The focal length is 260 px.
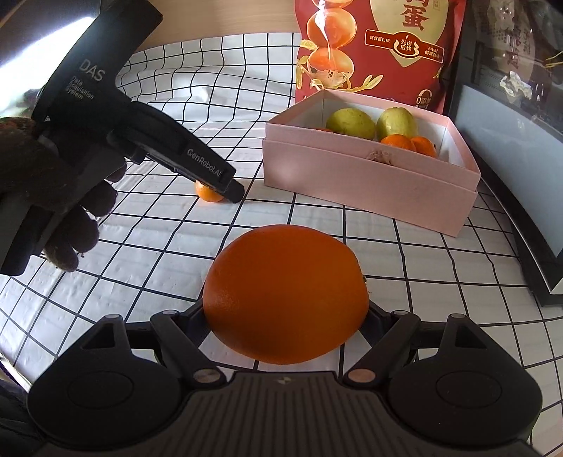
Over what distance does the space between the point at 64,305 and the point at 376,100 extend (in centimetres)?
43.5

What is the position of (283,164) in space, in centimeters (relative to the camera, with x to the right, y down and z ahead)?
(-0.1, -6.8, 23.8)

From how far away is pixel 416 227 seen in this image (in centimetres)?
21.9

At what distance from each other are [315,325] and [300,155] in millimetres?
167

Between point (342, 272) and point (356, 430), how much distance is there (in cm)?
6.5

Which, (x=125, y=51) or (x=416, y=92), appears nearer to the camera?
(x=125, y=51)

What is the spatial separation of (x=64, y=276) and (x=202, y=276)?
0.457 ft

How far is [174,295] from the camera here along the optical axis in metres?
0.17

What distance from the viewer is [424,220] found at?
8.38 inches

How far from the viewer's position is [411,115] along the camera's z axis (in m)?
0.30

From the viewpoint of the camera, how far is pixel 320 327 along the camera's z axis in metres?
0.10

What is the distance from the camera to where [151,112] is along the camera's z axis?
116 millimetres

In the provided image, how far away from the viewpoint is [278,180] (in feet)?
0.83

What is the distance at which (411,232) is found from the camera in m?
0.21

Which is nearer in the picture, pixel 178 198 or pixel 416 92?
pixel 178 198

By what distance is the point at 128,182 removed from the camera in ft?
0.92

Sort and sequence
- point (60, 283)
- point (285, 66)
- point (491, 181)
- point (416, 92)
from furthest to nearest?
point (285, 66)
point (416, 92)
point (491, 181)
point (60, 283)

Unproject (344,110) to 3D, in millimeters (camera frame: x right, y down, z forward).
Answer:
(74, -158, 294)

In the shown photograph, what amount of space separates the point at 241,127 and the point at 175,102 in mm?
153

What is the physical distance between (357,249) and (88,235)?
189 millimetres

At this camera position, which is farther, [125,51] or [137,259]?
[137,259]

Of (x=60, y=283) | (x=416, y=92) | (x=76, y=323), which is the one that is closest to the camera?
(x=76, y=323)

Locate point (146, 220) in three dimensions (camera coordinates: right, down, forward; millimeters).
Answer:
(-131, -16, 225)
